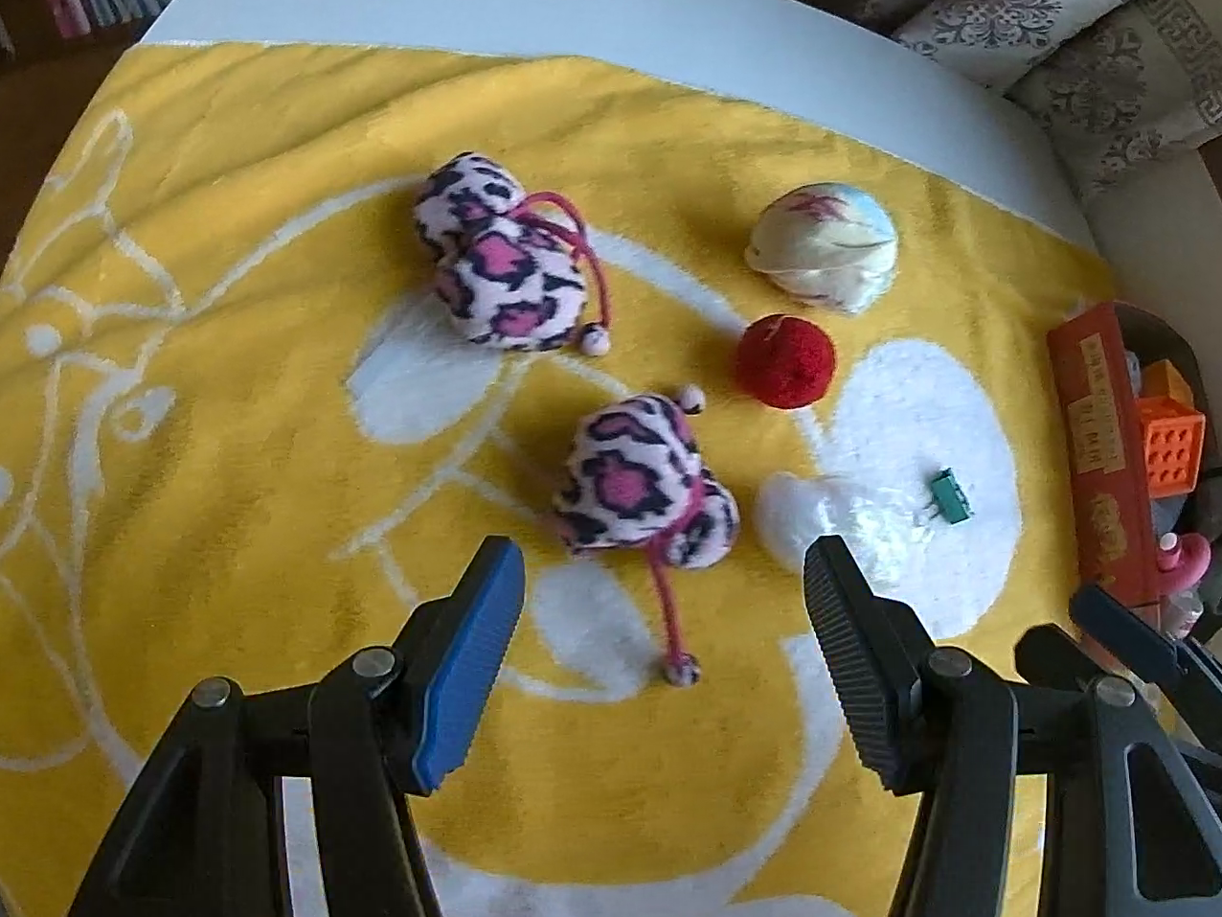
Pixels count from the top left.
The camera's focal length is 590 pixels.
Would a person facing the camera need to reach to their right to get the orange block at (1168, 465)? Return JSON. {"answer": "no"}
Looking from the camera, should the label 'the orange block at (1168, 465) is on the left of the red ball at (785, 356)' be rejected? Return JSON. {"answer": "yes"}
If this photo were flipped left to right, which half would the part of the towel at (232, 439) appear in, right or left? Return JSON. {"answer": "right"}
